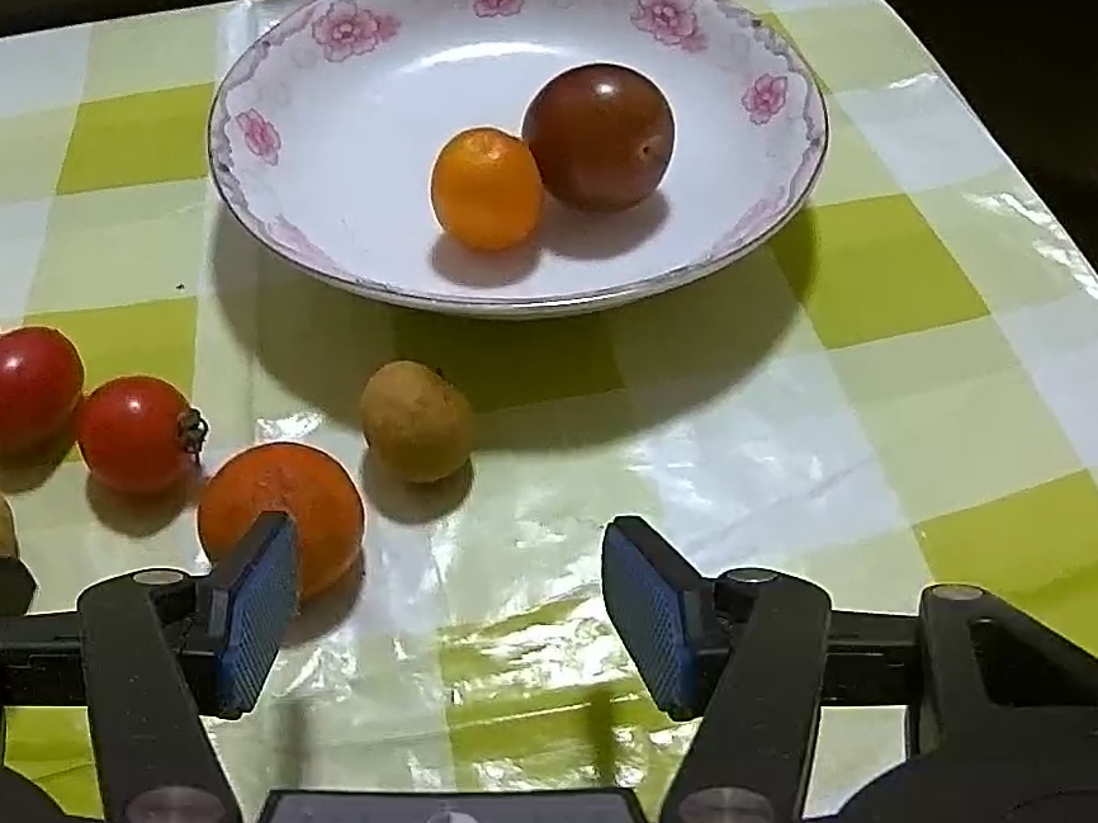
Once the picture is rotated 180 degrees, which would have the smaller top-origin y pixel value, the small orange at pixel 484,176 or the small tan fruit at pixel 413,417?

the small tan fruit

Which way must the camera pan, left or right, for the flowered white plate at pixel 329,124 to leave the frame without ever passing the middle?

right

